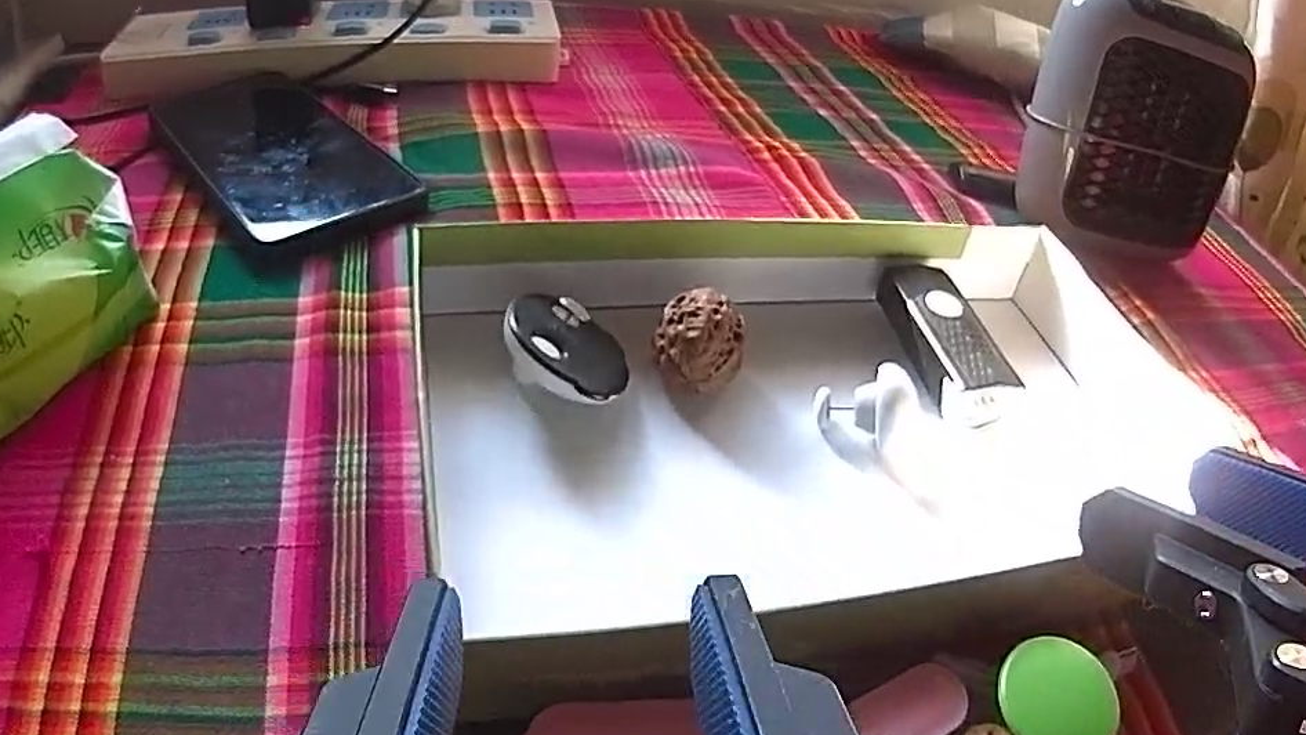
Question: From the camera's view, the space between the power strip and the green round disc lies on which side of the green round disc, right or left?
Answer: left

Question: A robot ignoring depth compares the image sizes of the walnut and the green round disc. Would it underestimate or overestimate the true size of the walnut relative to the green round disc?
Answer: underestimate

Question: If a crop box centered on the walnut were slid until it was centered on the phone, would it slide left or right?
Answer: left

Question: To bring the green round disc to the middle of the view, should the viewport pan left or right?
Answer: right

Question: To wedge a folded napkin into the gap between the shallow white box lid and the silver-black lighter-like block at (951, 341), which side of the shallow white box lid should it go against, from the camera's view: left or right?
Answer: right

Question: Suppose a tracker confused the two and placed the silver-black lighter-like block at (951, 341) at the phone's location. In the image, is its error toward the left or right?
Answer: left

